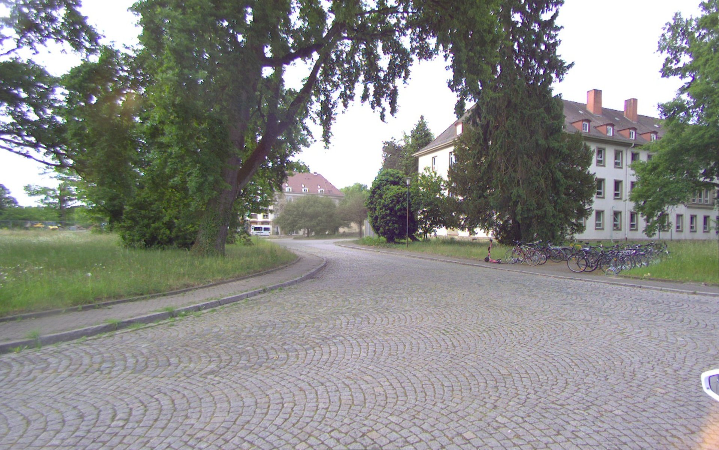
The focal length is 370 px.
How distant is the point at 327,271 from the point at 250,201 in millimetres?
30149

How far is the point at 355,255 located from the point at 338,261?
3312 mm

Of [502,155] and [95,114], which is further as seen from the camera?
[502,155]

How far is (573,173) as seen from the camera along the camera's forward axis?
25.3 m

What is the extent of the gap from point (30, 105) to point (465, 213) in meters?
25.2

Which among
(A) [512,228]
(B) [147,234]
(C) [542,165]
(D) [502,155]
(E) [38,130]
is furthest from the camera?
(A) [512,228]

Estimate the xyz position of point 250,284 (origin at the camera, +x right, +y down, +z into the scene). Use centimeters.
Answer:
(-294, 144, 972)

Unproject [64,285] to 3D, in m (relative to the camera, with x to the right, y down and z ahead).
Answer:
(-5.76, 1.07, 7.13)

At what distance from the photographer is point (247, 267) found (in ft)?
39.6

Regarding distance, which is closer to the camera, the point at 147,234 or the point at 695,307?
the point at 695,307

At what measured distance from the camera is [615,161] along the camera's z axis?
44177 mm

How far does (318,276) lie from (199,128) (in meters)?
5.72

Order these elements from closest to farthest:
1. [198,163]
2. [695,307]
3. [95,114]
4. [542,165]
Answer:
[695,307] → [198,163] → [95,114] → [542,165]

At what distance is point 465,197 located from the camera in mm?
27259

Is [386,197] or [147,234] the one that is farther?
[386,197]

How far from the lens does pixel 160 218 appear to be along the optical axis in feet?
67.5

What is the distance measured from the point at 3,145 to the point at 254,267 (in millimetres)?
15588

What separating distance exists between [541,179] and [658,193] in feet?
34.3

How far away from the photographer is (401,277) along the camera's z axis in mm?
11522

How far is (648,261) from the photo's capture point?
13616 millimetres

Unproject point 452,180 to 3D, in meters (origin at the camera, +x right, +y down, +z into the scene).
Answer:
(6.75, -3.39, 27.72)

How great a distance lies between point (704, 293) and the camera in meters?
9.24

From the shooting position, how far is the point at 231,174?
15.2m
